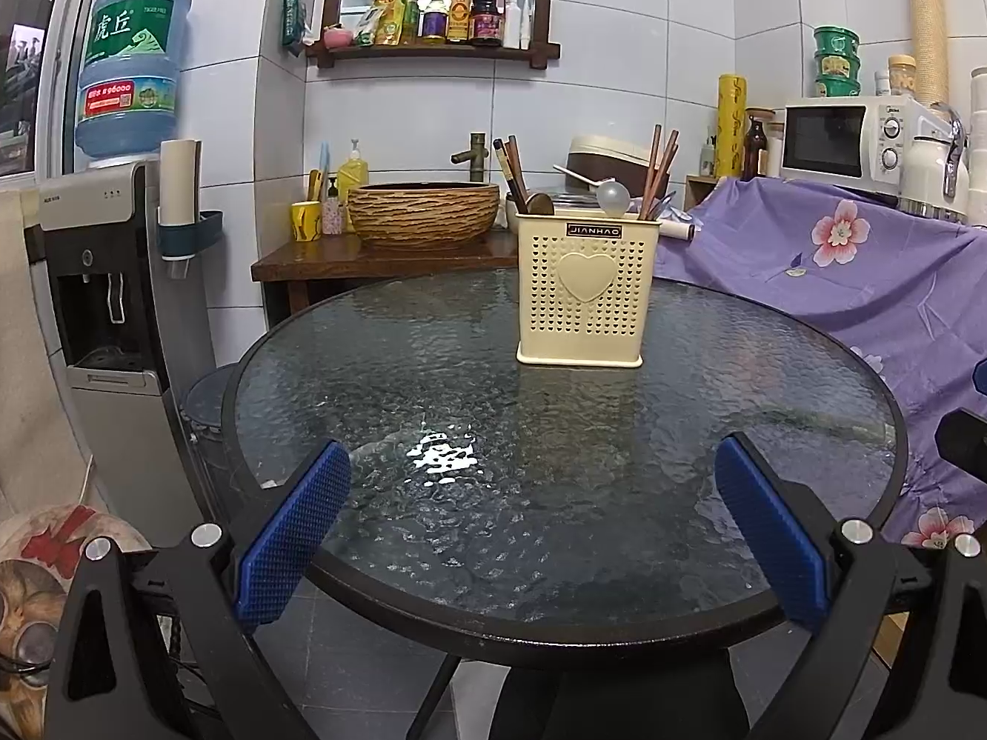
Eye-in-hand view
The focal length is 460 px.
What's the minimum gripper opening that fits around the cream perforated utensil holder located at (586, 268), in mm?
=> About 130 mm
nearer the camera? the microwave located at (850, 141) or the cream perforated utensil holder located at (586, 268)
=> The cream perforated utensil holder
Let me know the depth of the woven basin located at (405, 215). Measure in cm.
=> About 95.8 cm
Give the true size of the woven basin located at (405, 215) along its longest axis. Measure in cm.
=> About 35.4 cm
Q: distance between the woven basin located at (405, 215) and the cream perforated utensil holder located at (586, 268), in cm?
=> About 63.4 cm
